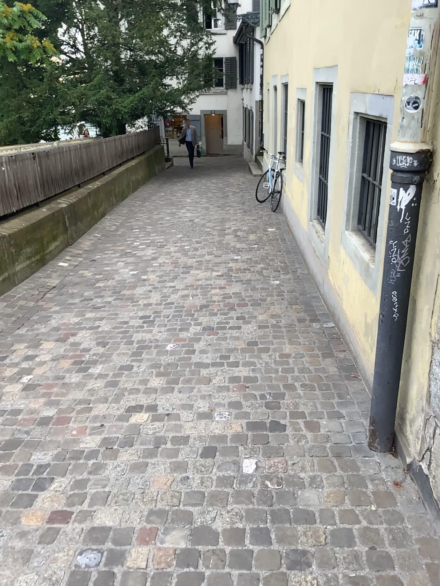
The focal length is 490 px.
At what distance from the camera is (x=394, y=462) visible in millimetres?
2191

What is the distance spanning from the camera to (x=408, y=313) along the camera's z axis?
80.4 inches

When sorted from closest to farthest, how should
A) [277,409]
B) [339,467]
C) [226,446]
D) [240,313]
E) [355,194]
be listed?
[339,467] → [226,446] → [277,409] → [355,194] → [240,313]

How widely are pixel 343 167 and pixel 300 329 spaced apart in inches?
48.4

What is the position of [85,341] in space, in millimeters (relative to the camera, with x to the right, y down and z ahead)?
(-1010, 410, 3676)

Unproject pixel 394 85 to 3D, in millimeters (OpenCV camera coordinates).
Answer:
(821, -947, 2291)

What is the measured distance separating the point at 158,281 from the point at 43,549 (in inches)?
130

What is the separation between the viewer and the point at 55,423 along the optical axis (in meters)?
2.65

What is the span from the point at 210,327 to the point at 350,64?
2067 millimetres

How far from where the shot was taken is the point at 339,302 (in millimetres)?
3545

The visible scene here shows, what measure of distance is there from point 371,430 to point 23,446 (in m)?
1.73

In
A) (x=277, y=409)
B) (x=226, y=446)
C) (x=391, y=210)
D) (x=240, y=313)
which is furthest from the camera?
(x=240, y=313)

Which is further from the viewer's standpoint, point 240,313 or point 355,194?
point 240,313

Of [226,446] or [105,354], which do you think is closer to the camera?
[226,446]

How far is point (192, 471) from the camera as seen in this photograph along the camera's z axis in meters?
2.23

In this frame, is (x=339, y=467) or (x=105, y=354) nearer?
(x=339, y=467)

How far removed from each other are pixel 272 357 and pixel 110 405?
3.63 feet

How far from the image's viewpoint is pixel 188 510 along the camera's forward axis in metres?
2.00

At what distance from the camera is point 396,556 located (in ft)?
5.71

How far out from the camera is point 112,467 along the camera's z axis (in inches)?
90.0

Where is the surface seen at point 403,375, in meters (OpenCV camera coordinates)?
(0.82, 0.40, 2.18)

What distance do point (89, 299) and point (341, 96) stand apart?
276 centimetres

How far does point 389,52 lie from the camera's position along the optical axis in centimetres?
243
